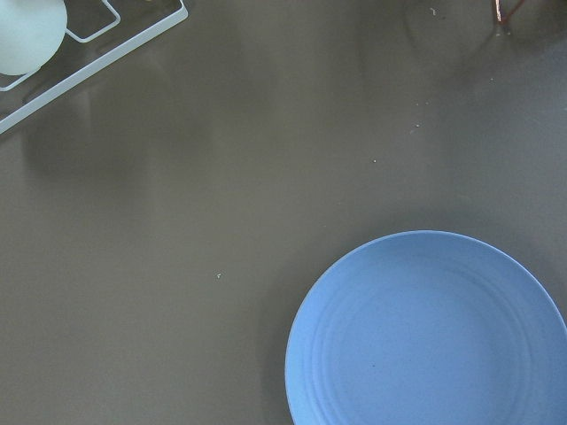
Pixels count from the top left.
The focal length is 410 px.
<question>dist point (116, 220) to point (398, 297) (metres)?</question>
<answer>0.259 m.</answer>
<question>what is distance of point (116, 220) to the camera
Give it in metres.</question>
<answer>0.375 m.</answer>
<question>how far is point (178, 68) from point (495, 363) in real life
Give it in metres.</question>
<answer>0.379 m.</answer>
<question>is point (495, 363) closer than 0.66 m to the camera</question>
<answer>Yes.</answer>
